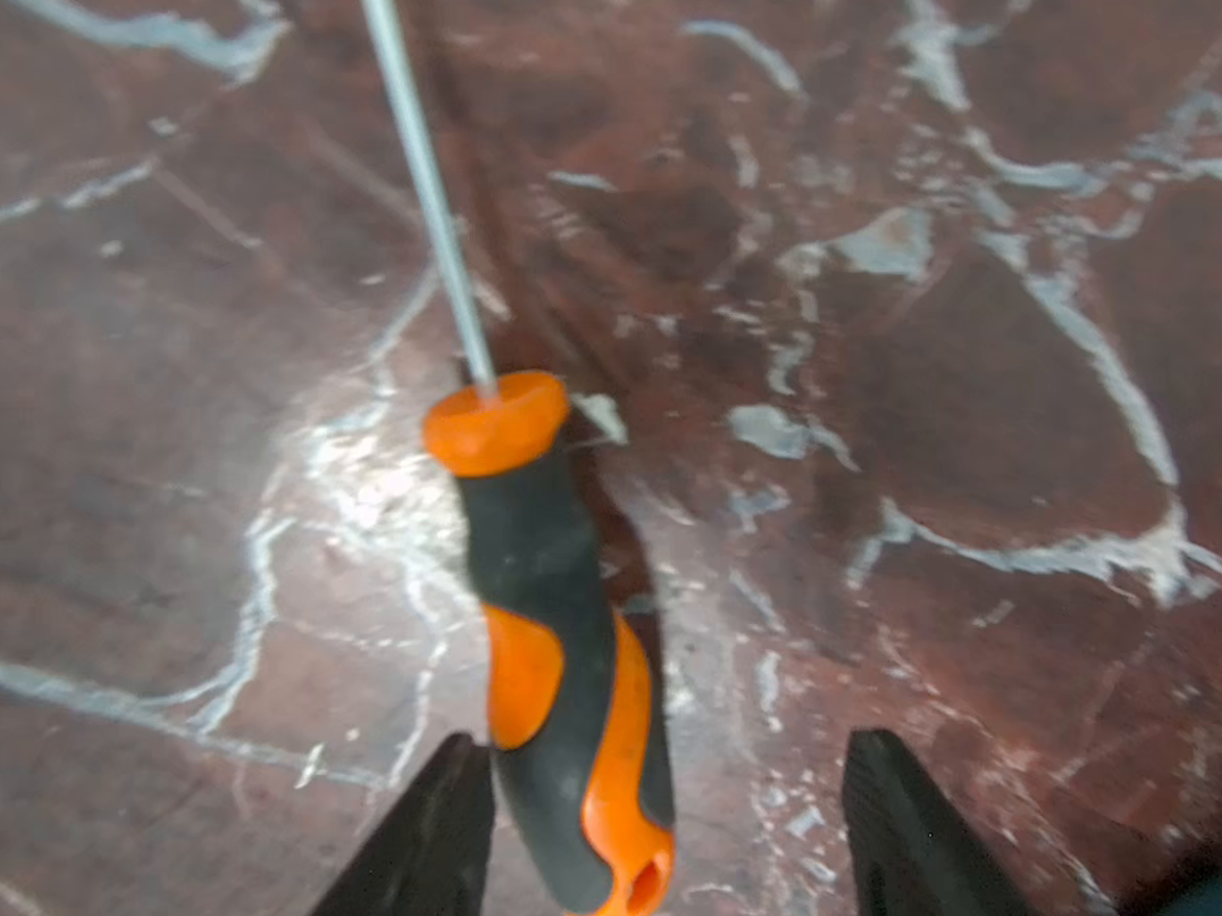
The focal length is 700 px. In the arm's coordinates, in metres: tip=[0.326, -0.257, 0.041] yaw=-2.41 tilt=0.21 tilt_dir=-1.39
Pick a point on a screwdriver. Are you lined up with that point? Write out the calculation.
Screwdriver: pixel (575, 727)
Going straight down, the gripper lands at: (664, 731)
Gap right in the picture ≈ -0.012 m
Gap up in the picture ≈ 0.004 m
Picture right, in the arm's axes = (cos(yaw), sin(yaw)) = (cos(-2.41), sin(-2.41)) = (-0.744, -0.668)
Picture up, in the arm's axes = (-sin(yaw), cos(yaw)) = (0.668, -0.744)
Move = gap right · picture right + gap up · picture up = -0.012 · (-0.744, -0.668) + 0.004 · (0.668, -0.744) = (0.012, 0.005) m
Target = tip + move = (0.326, -0.257) + (0.012, 0.005) = (0.338, -0.252) m
Distance to move = √(0.012² + 0.005²) = 0.013 m
Lined up (within 0.02 m)? 0.013 < 0.02, so yes
